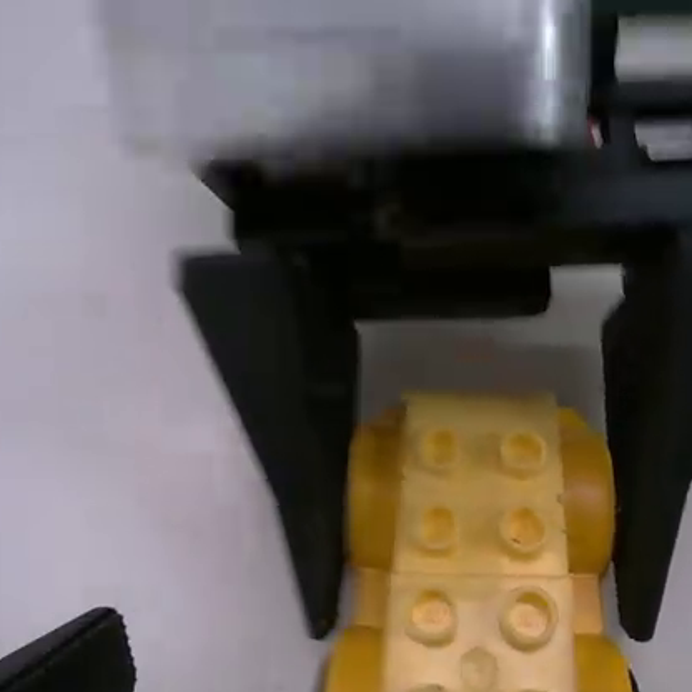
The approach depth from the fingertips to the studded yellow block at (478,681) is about 0.008 m.
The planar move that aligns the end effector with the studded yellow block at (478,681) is 0.006 m right and 0.017 m down.
